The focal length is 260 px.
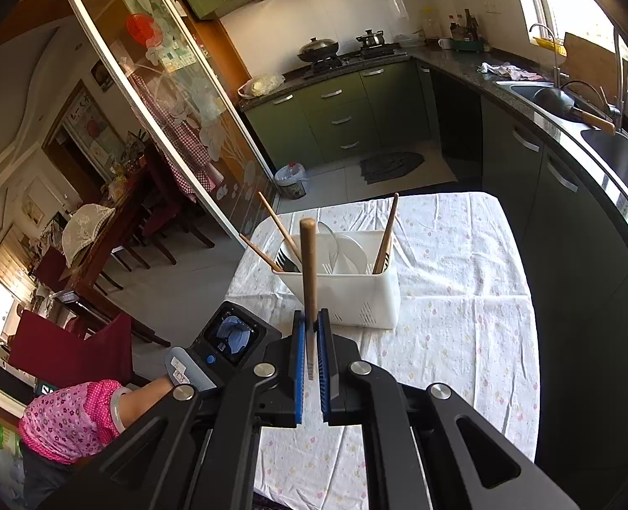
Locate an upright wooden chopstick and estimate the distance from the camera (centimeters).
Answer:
(309, 266), 10.1 centimeters

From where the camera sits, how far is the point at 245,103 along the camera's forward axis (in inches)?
63.75

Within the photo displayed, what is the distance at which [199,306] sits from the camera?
1643mm

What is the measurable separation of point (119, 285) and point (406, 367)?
120.78 inches

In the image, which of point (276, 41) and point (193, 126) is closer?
point (193, 126)

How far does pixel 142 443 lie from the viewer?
1.58 inches

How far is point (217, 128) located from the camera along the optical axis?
138.2 centimetres

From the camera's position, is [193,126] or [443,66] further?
[193,126]

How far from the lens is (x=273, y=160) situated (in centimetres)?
199.9

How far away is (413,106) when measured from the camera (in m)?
1.547

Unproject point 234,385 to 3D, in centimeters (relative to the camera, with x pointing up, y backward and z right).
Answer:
(-3.7, -6.4, -2.2)

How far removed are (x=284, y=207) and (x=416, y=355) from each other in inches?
69.74

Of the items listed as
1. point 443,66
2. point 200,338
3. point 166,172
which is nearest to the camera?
point 200,338

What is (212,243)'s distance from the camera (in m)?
2.009

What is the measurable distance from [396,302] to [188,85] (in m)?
1.569

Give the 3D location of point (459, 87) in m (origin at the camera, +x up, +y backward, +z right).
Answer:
(0.750, -0.838, 0.658)

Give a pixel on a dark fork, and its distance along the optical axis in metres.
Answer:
(286, 259), 0.342 metres

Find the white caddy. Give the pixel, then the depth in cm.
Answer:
(351, 291), 30.1 cm

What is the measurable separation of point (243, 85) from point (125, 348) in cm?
194.7

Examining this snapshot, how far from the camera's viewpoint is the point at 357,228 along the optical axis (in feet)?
1.760
